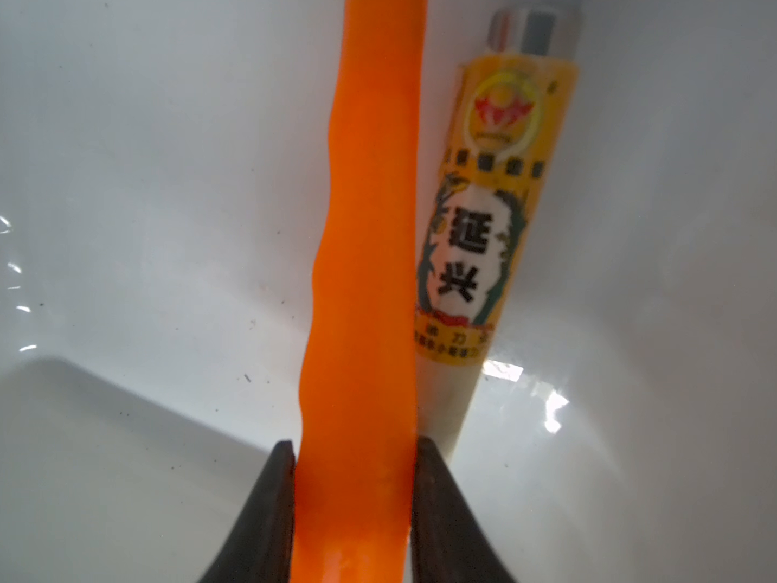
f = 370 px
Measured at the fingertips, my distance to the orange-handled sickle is 2.0 centimeters.
